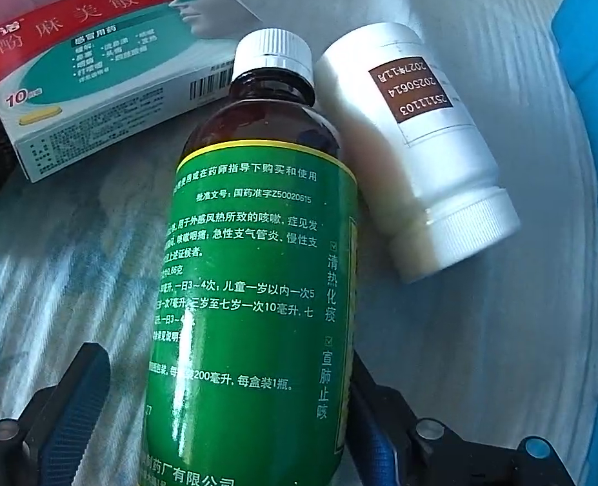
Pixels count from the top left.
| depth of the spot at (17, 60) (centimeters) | 9 |
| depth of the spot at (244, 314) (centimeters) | 8 |
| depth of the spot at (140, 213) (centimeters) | 12 |
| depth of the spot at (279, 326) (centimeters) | 8 |
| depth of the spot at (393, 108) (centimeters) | 12 |
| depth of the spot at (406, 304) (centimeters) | 13 |
